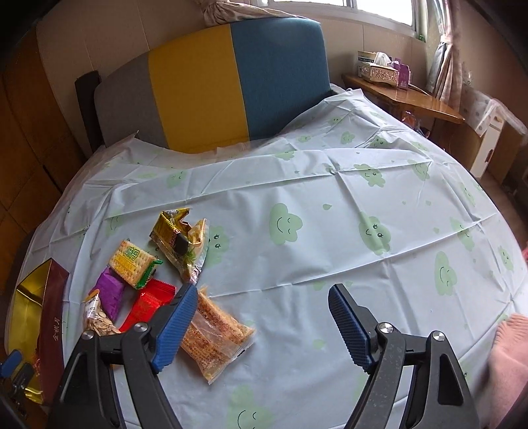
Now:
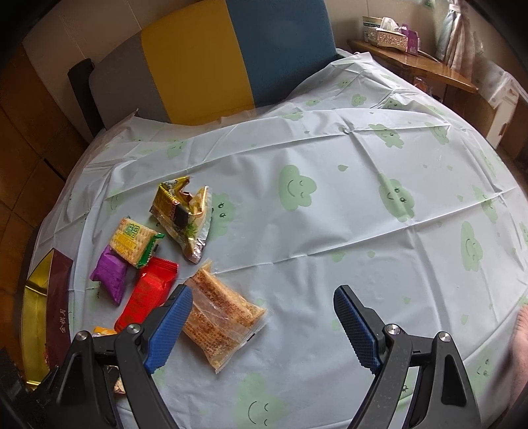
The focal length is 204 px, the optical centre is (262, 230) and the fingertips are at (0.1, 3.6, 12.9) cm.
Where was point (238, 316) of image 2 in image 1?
[230, 334]
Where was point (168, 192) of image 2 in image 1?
[169, 220]
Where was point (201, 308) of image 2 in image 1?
[198, 326]
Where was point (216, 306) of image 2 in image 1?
[211, 325]
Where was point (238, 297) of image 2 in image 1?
[231, 318]
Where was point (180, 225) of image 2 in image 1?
[179, 252]
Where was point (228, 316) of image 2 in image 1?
[222, 334]
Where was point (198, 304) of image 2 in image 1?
[195, 322]
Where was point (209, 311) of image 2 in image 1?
[205, 328]
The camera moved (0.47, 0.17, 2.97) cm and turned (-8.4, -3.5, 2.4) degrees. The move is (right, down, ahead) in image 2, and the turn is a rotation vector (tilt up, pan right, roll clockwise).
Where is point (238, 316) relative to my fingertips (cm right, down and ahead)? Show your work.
Match in image 1: (230, 334)
Lens distortion: too large to triangulate
Estimated depth ≈ 16.1 cm
Right of the camera ≈ -2.0 cm
Down from the camera ≈ 7.3 cm
From the fingertips = (right, down, depth) − fingertips = (-2.0, 7.3, 16.1) − (0.1, 3.6, 12.9) = (-2.1, 3.7, 3.2) cm
If I closed now, would that point be between the fingertips? no
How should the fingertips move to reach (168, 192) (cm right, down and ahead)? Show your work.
Match in image 1: (169, 220)
Lens distortion: too large to triangulate
Estimated depth ≈ 22.9 cm
Right of the camera ≈ -11.6 cm
Down from the camera ≈ -4.7 cm
From the fingertips = (right, down, depth) − fingertips = (-11.6, -4.7, 22.9) − (0.1, 3.6, 12.9) = (-11.7, -8.3, 10.0) cm
If I closed now, would that point be between the fingertips? no
